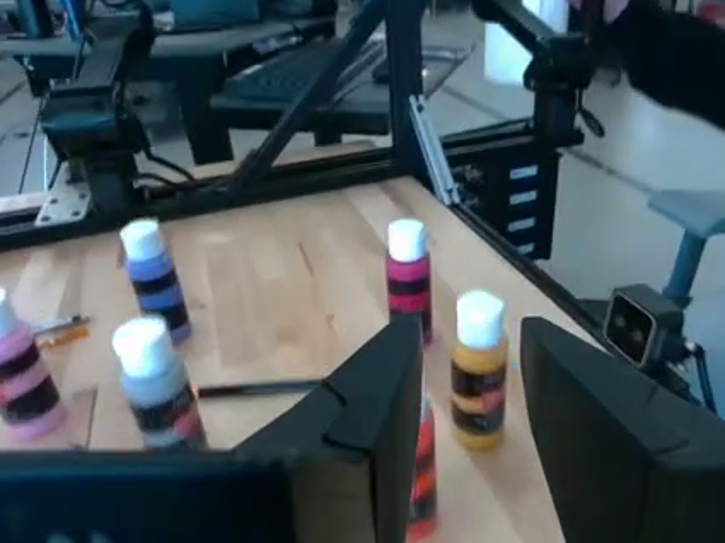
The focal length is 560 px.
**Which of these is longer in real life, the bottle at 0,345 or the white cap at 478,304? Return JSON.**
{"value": "bottle"}

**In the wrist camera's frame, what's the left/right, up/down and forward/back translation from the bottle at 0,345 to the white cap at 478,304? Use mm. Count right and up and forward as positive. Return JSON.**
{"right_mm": 287, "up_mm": 27, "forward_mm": -18}

